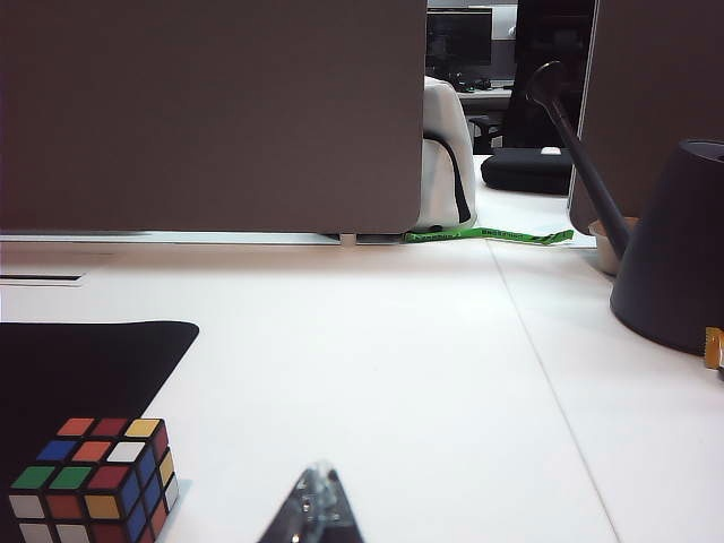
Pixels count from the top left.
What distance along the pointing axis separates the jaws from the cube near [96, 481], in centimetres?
That'd be 9.9 cm.
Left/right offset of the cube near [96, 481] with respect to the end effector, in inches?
My estimate is 5.0 in left.
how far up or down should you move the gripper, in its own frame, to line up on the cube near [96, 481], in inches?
Move 5.6 in down.
